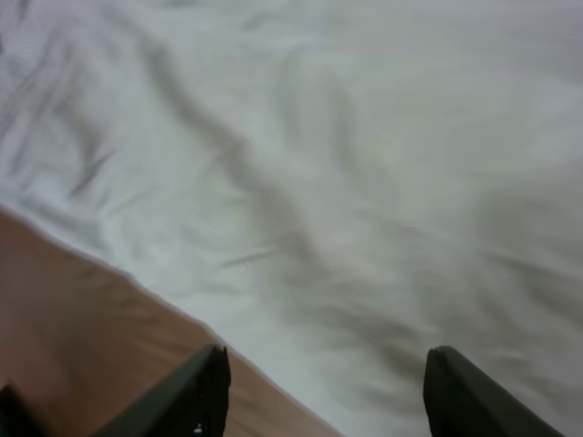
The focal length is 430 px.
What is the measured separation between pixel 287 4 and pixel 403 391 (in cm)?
26.6

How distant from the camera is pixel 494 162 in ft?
0.73

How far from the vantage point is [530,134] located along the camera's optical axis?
0.699ft

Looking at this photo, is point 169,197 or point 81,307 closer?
point 169,197

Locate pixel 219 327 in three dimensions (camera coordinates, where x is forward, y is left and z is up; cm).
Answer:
(33.6, 5.4, -8.3)

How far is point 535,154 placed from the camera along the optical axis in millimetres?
212

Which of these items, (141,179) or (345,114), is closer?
(345,114)

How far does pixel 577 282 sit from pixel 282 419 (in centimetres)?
20.9

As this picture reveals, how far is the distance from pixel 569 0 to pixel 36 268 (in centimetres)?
52.7

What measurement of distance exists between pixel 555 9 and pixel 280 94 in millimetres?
172

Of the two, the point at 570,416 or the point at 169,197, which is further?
the point at 169,197

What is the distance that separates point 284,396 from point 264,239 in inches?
4.32

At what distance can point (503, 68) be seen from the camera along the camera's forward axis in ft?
0.72

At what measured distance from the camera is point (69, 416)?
45.2cm

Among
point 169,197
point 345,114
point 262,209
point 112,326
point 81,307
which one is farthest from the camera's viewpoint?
point 81,307

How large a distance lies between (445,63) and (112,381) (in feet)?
1.28

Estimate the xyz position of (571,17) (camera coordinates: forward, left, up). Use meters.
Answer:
(0.202, -0.140, 0.101)

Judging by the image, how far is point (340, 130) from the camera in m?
0.28

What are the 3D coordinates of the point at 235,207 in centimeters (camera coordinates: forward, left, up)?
(32.6, 4.1, 0.8)

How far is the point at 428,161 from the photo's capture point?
0.24 metres

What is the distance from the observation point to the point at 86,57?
43.3 centimetres

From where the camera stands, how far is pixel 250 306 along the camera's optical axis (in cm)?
31.9

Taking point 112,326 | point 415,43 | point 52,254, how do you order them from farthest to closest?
point 52,254 > point 112,326 > point 415,43
